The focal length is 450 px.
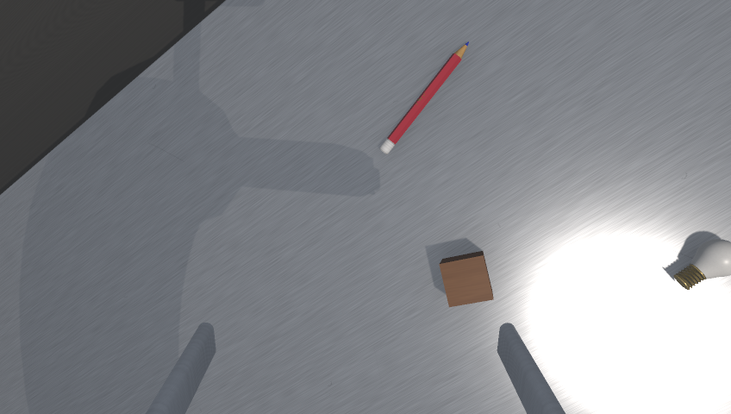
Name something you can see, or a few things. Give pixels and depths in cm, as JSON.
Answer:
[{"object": "block", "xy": [465, 279], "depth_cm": 34.7}, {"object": "pencil", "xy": [423, 99], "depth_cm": 37.9}, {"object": "bulb", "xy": [707, 263], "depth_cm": 31.8}]

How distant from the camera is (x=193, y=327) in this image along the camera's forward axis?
1.459ft

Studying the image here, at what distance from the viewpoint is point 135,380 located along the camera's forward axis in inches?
18.19

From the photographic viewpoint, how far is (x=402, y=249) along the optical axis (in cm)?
39.3

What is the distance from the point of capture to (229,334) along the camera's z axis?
43.5 centimetres

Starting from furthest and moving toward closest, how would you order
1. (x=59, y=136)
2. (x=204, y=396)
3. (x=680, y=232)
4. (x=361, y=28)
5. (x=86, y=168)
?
1. (x=59, y=136)
2. (x=86, y=168)
3. (x=204, y=396)
4. (x=361, y=28)
5. (x=680, y=232)

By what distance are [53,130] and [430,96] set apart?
26.11 inches

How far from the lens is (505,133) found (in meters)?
0.37

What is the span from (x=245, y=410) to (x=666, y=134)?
1.422 ft

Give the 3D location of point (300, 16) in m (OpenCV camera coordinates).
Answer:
(-0.060, -0.174, 0.414)

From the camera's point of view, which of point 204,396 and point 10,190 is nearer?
point 204,396

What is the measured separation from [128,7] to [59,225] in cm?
30.8

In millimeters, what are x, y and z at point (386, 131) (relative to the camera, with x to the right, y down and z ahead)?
(18, -66, 395)

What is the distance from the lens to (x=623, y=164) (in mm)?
350

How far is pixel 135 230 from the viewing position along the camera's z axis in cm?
46.0

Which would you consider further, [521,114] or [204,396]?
[204,396]

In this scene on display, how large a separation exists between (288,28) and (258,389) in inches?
13.36

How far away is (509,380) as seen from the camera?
373 mm
